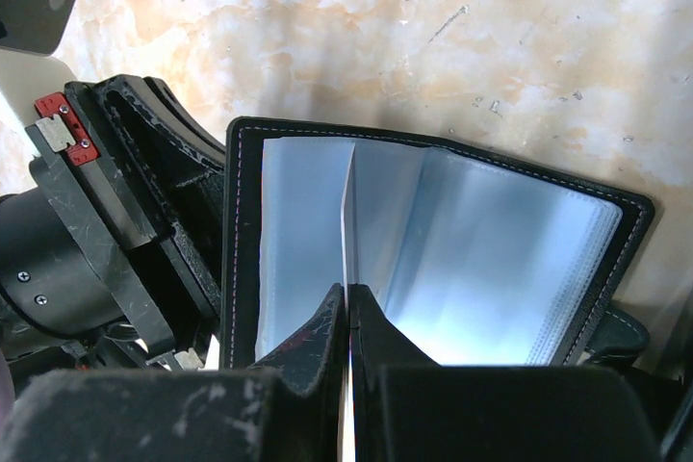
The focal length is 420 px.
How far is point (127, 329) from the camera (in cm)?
15.8
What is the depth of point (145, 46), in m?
0.248
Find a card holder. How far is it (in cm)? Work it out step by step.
Location: (514, 264)
Opposite edges: (225, 241), (631, 256)
Apparent size = √((631 - 225)² + (256 - 241)²) = 406 px
Actual size ≈ 13.7 cm
Distance from the camera = focal length × actual size / apparent size = 420 × 13.7 / 406 = 14.2 cm
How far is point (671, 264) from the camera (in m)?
0.141
